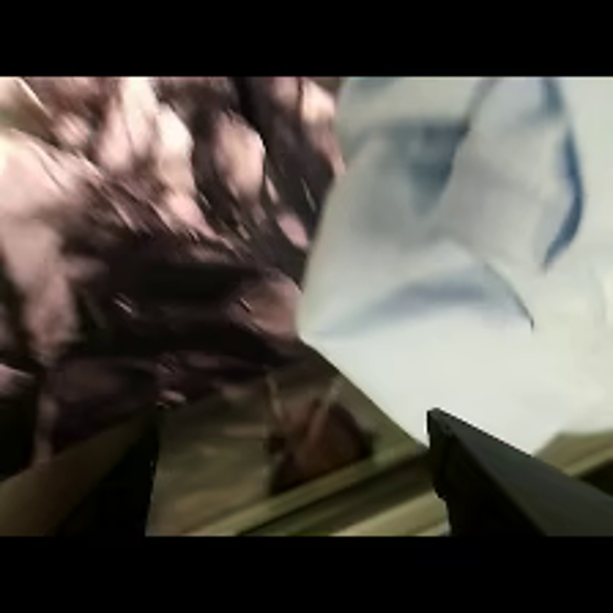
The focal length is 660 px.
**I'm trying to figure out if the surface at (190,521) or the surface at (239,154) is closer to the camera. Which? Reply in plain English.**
In the comparison between the surface at (190,521) and the surface at (239,154), the closer to the camera is the surface at (239,154).

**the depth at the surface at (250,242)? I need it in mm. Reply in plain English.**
In this image, the depth of the surface at (250,242) is roughly 287 millimeters.

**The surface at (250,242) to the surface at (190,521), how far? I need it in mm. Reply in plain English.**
The surface at (190,521) lies at a distance from the surface at (250,242) of about 155 millimeters.

